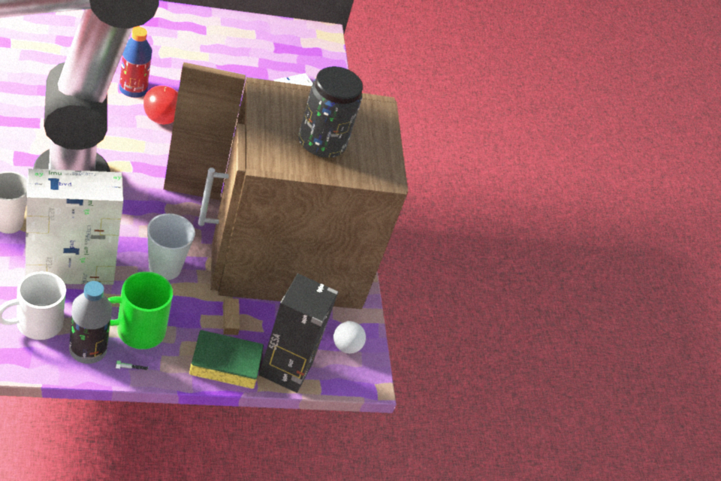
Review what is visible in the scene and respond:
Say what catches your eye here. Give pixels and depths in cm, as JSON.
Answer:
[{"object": "cup", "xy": [169, 237], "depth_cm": 198.4}, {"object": "mug", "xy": [140, 321], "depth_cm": 181.4}]

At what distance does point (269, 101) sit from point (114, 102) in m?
0.500

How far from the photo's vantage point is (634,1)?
14.190ft

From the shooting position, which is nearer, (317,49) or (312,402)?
(312,402)

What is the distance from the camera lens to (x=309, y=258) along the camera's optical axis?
1925 mm

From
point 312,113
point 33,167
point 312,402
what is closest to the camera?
point 312,113

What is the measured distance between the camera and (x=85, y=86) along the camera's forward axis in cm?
185.4

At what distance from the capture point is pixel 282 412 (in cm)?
269.8

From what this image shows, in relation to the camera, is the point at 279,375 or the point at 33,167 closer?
the point at 279,375

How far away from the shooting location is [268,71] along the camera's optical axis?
2.426 meters

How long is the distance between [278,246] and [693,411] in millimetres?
1602

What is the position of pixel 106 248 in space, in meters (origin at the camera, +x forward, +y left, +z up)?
(1.868, 0.431, -0.013)

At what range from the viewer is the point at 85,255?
187.3cm

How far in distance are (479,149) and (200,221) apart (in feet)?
5.626

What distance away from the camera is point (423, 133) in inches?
138.07

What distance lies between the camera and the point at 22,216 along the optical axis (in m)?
1.951

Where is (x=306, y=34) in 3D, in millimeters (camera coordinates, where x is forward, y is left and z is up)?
(2544, 126, 476)

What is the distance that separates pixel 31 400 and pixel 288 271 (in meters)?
0.935
